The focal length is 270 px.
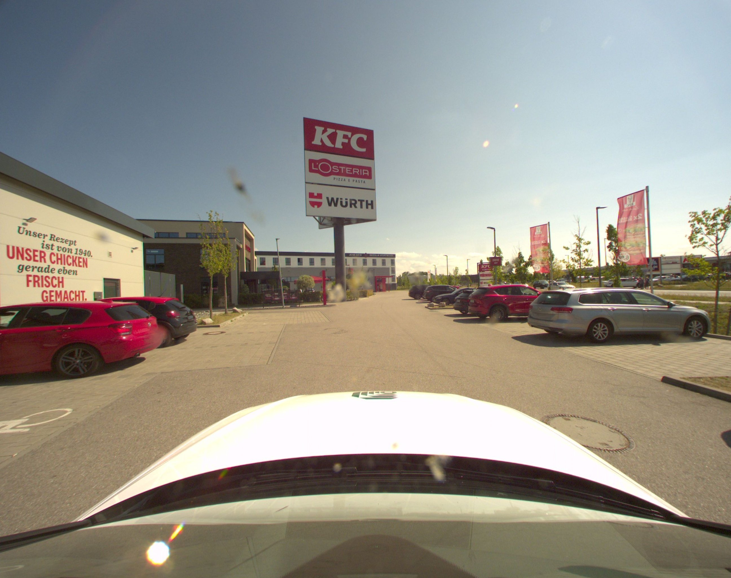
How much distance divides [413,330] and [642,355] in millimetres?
5994

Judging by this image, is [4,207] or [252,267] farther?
[252,267]

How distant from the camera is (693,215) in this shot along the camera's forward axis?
11.2 metres

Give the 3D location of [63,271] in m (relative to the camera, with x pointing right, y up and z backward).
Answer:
(-12.79, 0.64, -11.37)

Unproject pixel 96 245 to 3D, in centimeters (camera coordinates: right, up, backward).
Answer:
(-1331, 198, -1326)

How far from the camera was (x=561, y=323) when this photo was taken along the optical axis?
7.34 meters

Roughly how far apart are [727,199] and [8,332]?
21.3 metres

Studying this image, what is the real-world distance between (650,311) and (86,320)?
13248 millimetres

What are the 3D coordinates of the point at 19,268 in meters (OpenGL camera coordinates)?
(-12.29, 0.66, -9.58)

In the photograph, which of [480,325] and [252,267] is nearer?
[480,325]

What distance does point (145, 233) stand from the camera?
55.8 ft

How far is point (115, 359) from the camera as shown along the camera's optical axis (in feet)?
17.6

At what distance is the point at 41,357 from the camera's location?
4.98m

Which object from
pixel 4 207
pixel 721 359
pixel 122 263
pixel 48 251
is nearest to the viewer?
pixel 721 359

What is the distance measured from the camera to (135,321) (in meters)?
5.74

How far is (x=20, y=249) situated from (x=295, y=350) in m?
11.1

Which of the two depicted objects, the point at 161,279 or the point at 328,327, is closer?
the point at 328,327

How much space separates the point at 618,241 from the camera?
15.7m

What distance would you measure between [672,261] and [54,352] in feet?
220

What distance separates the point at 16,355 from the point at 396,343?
7664mm

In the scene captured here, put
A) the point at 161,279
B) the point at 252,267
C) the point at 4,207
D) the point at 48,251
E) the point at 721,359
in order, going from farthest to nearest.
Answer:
the point at 252,267, the point at 161,279, the point at 48,251, the point at 4,207, the point at 721,359

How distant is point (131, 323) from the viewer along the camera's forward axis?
5.64m

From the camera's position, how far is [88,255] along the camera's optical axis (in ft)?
41.8
